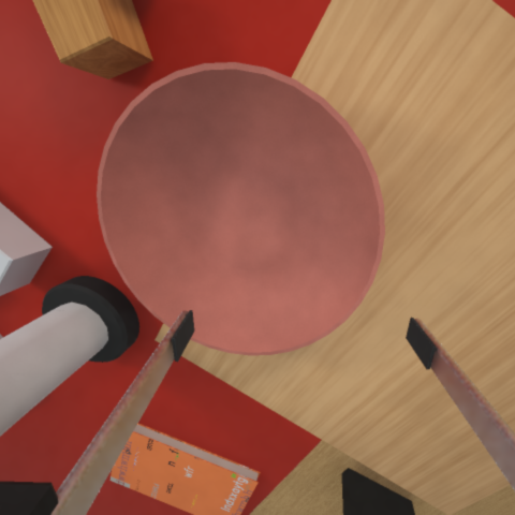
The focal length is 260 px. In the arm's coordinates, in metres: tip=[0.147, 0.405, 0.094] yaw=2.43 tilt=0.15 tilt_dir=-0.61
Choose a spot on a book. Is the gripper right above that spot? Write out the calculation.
Book: at (182, 474)
Spot straight below the gripper: (313, 252)
Error right in the image ≈ -0.141 m
Error up in the image ≈ -0.310 m
Image right, in the arm's axes = (cos(yaw), sin(yaw)) = (cos(2.43), sin(2.43)) = (-0.757, 0.653)
Image up, in the arm's axes = (-sin(yaw), cos(yaw)) = (-0.653, -0.757)
Move = error right × image right + error up × image up = -0.141 × (-0.757, 0.653) + (-0.310) × (-0.653, -0.757) = (0.309, 0.143) m
Target = tip + move = (0.147, 0.405) + (0.309, 0.143) = (0.456, 0.548) m
Distance to move = √(0.309² + 0.143²) = 0.340 m
Lined up (within 0.02 m)? 0.340 ≥ 0.02, so no
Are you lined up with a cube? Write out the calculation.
Cube: at (96, 34)
Spot straight below the gripper: (313, 252)
Error right in the image ≈ -0.127 m
Error up in the image ≈ 0.127 m
Image right, in the arm's axes = (cos(yaw), sin(yaw)) = (cos(2.43), sin(2.43)) = (-0.757, 0.653)
Image up, in the arm's axes = (-sin(yaw), cos(yaw)) = (-0.653, -0.757)
Move = error right × image right + error up × image up = -0.127 × (-0.757, 0.653) + 0.127 × (-0.653, -0.757) = (0.013, -0.179) m
Target = tip + move = (0.147, 0.405) + (0.013, -0.179) = (0.160, 0.226) m
Distance to move = √(0.013² + (-0.179)²) = 0.179 m
Lined up (within 0.02 m)? 0.179 ≥ 0.02, so no
